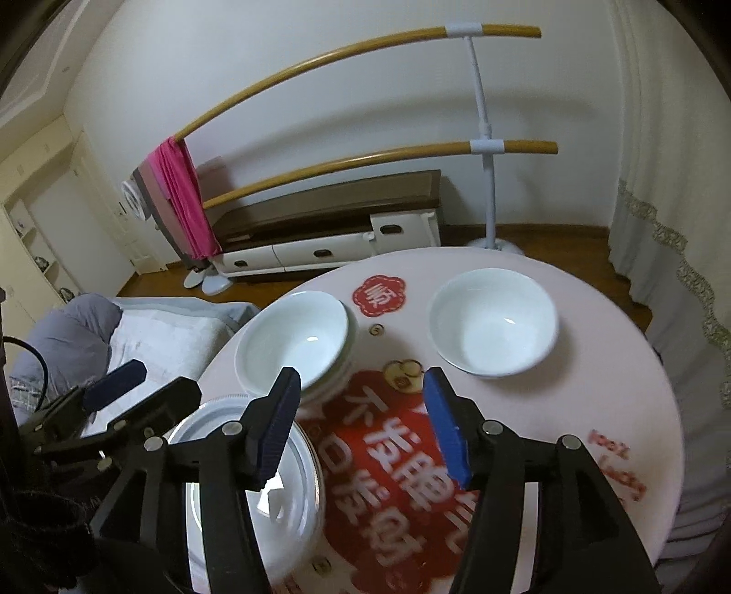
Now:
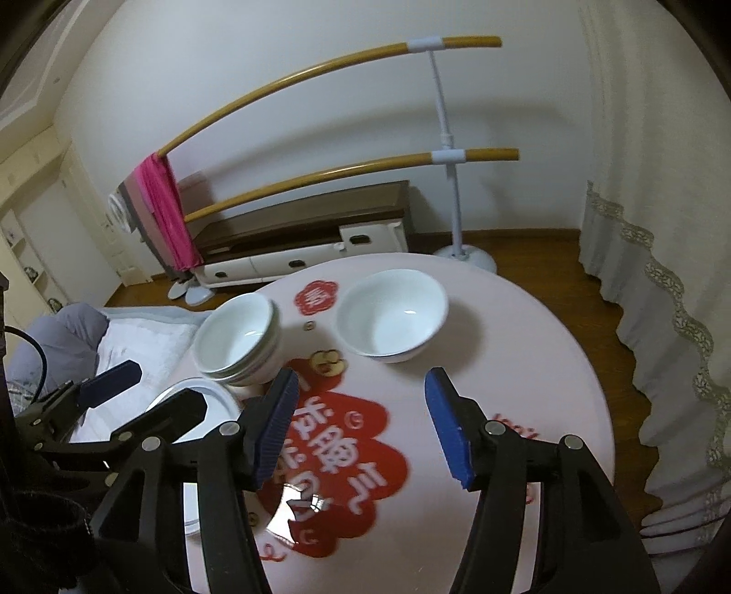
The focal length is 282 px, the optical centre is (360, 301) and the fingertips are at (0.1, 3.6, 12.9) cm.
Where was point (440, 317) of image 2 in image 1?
[552, 326]
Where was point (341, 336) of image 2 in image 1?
[436, 346]
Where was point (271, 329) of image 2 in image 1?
[349, 336]
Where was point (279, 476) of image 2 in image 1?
[356, 515]
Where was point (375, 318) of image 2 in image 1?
[464, 324]
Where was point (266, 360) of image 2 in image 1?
[333, 373]
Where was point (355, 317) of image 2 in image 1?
[444, 323]
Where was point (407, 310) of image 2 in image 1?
[505, 317]
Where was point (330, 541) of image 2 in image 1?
[421, 583]
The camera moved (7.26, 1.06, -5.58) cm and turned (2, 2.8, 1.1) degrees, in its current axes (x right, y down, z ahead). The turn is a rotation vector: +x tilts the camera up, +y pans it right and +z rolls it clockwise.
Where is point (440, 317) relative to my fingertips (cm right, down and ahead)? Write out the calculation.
In image 1: (552, 326)
Lens distortion: too large to triangulate
Depth ≈ 25.0 cm
Right of the camera ≈ 7.4 cm
Down from the camera ≈ 1.5 cm
From the fingertips = (right, down, depth) − fingertips = (7.4, 1.5, 25.0) − (0.1, 3.6, 12.9) = (7.3, -2.1, 12.1) cm
Is that point where the fingertips would close? no
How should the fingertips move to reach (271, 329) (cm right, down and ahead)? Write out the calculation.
In image 1: (349, 336)
Lens distortion: small
Without the rotation = (349, 336) rotated by (-2, -2.8, -1.1) degrees = (336, 347)
Shift in x = 336 − 271 = 65 px
Pixels from centre = 336 − 360 = -24 px
Depth = (focal length × move right − pixels from centre × move ahead) / shift = (282 × 7.26 − (-24) × (-5.58)) / 65 = (2047.32 − 133.92) / 65 = 1913.4 / 65 = 29.4 cm
Right of the camera ≈ -9.6 cm
Down from the camera ≈ 3.0 cm
From the fingertips = (right, down, depth) − fingertips = (-9.6, 3.0, 29.4) − (0.1, 3.6, 12.9) = (-9.7, -0.6, 16.5) cm
Is that point where the fingertips would close? no
